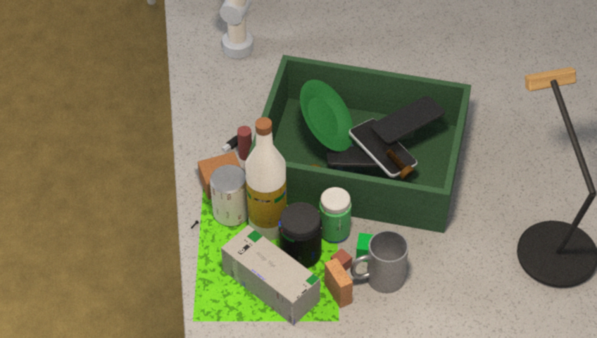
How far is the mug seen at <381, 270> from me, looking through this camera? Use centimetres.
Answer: The mug seen at <381, 270> sits about 222 cm away.
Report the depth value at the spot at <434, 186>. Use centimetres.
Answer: Close to 244 cm.
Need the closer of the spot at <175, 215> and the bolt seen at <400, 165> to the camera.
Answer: The bolt seen at <400, 165> is closer.
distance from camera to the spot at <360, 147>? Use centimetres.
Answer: I'd estimate 244 cm.
